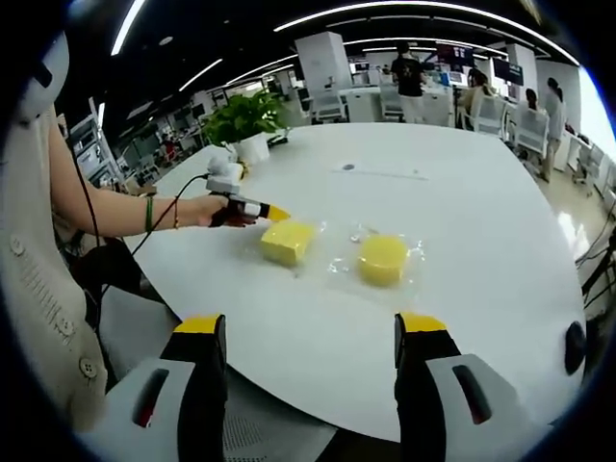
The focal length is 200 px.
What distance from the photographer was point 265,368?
23.5 centimetres

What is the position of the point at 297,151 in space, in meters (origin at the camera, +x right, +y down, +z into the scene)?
(-0.052, -0.333, 0.849)

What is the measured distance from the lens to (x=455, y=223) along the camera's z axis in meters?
0.343

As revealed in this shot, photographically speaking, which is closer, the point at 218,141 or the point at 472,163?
the point at 472,163

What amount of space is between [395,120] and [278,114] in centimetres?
267.1

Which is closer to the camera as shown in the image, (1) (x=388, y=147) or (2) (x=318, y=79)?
(1) (x=388, y=147)

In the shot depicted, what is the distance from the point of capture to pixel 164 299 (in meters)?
0.371

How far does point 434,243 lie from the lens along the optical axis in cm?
32.4

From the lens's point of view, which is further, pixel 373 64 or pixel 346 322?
pixel 373 64

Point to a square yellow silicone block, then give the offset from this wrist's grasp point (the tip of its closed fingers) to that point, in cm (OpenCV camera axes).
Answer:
(287, 240), offset (-5.2, -3.2, 24.2)

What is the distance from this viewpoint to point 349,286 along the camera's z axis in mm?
312

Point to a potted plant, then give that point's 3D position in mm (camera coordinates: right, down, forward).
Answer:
[245,120], at (-246, -411, 680)

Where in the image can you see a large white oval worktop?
[500,261]

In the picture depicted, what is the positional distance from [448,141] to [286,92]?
5381 mm

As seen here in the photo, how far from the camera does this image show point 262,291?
34.5 cm

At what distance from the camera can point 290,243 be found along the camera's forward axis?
361mm

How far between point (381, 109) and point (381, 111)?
1.42 inches

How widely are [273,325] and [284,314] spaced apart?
26 millimetres

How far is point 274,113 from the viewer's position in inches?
30.01

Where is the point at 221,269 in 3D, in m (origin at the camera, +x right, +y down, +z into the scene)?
(-0.192, 0.093, 0.408)
